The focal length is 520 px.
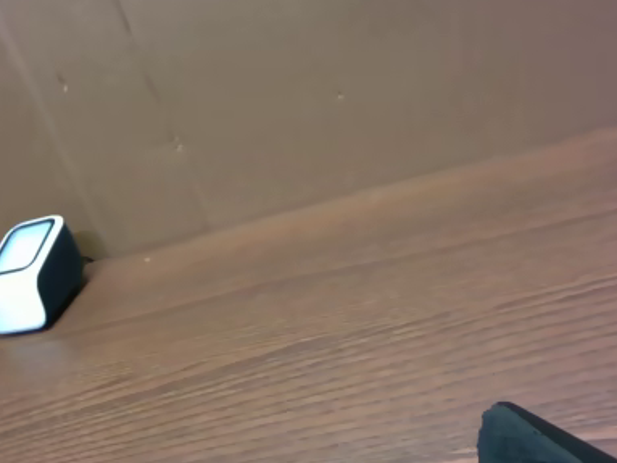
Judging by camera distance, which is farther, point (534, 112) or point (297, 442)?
point (534, 112)

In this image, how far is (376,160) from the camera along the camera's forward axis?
0.616 m

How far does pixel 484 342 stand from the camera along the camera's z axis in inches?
14.29

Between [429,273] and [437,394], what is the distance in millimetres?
134

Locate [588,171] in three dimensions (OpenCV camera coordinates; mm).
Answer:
(256, -55, 525)

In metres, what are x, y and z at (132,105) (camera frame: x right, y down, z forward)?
(-0.203, -0.146, 0.583)

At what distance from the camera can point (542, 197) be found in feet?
1.671

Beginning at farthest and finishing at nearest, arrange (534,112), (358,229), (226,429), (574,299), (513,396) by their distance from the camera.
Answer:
(534,112), (358,229), (574,299), (226,429), (513,396)

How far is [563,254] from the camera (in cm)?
42.5

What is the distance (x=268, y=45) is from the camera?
1.822 feet

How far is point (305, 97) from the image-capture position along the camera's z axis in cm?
58.2

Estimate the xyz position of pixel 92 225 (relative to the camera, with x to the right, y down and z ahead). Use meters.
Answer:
(-0.284, -0.009, 0.655)

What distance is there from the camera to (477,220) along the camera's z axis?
50.2cm

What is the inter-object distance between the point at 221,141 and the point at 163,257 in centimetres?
15.8

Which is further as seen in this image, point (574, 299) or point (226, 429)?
point (574, 299)

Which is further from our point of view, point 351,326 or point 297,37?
point 297,37

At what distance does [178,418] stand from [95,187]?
1.210 feet

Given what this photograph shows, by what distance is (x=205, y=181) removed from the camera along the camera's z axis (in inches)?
24.66

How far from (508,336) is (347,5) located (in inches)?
14.08

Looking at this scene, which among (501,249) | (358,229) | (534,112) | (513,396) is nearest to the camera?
(513,396)

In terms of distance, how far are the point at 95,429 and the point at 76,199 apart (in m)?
0.352

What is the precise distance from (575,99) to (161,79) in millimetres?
441

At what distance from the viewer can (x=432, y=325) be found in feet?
1.280
